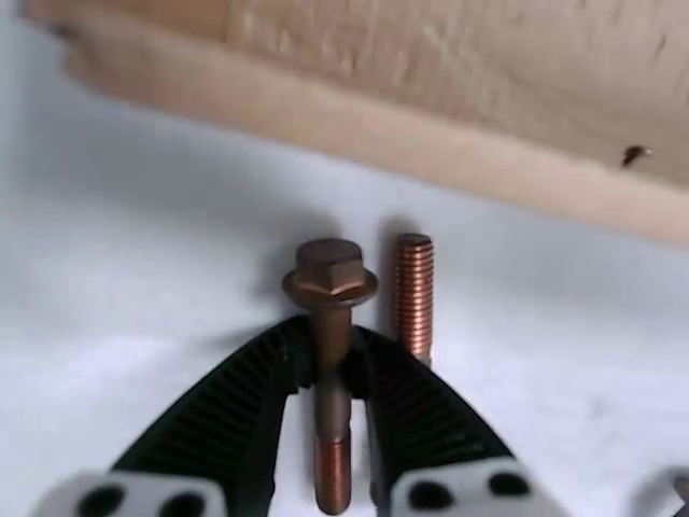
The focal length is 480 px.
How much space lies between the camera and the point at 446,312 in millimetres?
108

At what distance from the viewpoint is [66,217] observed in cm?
9.8

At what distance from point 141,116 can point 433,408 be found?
0.259ft

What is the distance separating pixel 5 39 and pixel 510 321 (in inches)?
4.52

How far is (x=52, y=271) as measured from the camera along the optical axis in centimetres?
10.2

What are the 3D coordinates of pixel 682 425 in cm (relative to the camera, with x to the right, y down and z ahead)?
(8.4, 4.2, 12.0)

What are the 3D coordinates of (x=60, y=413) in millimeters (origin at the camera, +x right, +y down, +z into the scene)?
(-65, 36, 112)

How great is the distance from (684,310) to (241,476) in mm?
101

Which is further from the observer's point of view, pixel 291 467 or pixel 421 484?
pixel 291 467

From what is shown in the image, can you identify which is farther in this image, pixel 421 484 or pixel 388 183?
pixel 388 183

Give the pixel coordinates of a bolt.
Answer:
(331, 282)

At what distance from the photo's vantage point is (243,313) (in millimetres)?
106

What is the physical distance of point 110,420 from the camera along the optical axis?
0.113m

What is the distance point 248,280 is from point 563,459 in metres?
0.090

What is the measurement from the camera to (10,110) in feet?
0.300

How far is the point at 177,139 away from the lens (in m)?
0.094

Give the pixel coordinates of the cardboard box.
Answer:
[452, 74]

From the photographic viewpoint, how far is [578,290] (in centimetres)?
10.8

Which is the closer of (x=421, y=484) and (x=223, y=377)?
(x=421, y=484)
